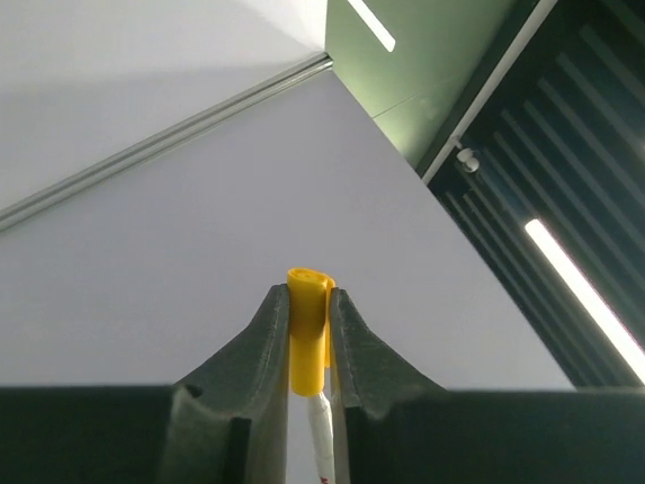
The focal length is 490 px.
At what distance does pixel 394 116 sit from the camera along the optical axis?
2.30 m

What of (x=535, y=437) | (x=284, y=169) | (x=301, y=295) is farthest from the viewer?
(x=284, y=169)

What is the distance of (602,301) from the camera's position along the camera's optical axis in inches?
100.57

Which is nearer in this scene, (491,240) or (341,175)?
(341,175)

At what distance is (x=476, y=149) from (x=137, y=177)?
88.78 inches

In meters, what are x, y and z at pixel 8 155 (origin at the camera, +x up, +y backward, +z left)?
(0.143, -0.792, 0.522)

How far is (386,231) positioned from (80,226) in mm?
598

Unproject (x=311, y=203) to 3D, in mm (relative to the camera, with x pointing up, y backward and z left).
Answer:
(79, -981, 22)

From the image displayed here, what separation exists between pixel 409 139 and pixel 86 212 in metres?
2.04

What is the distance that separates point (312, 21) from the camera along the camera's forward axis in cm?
94.0

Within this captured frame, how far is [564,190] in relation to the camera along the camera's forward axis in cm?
237.9

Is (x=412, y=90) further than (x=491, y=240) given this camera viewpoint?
No

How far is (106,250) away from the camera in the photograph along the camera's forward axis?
0.92m

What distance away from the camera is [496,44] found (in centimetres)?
208.7

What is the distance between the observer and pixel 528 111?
230.8cm

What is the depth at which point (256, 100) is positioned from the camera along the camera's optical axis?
1.03 metres

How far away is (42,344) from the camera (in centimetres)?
85.6

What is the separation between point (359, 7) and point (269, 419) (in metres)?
1.54

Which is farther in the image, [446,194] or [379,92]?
[446,194]

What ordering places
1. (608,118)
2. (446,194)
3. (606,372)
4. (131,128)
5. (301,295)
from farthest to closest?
(446,194) > (606,372) > (608,118) > (131,128) > (301,295)

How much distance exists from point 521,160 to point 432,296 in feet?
6.13

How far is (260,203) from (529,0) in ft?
5.03

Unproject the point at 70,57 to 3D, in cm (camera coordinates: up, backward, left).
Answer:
(27.0, -69.7, 36.9)
